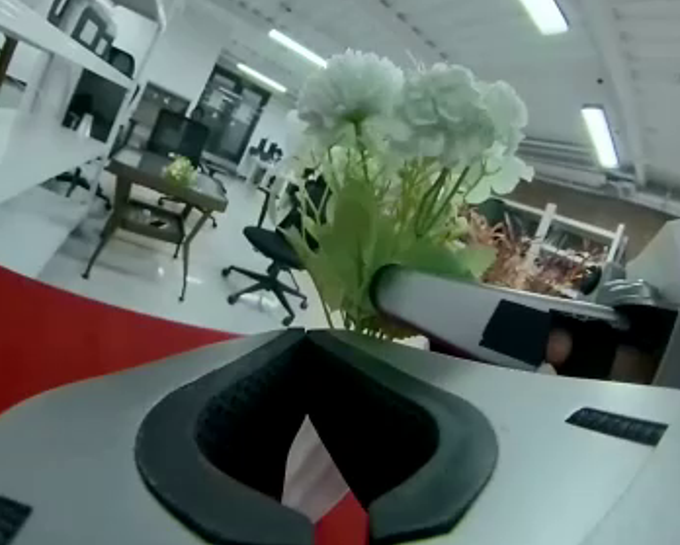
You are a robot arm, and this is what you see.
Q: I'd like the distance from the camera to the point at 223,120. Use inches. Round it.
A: 154 inches
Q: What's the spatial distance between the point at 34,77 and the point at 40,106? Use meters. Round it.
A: 0.18 meters
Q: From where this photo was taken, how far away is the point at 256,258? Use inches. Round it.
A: 105 inches
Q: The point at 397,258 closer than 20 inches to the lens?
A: yep
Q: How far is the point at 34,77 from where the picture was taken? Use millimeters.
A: 881 millimeters
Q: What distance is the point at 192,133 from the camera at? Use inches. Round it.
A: 81 inches
